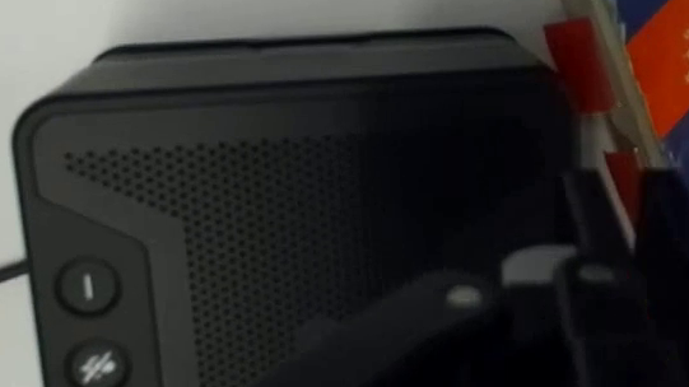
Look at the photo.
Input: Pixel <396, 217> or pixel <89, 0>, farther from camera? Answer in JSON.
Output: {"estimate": "pixel <89, 0>"}
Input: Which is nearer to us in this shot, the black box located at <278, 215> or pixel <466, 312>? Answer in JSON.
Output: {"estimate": "pixel <466, 312>"}
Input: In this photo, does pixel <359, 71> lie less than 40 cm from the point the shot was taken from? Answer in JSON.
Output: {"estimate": true}
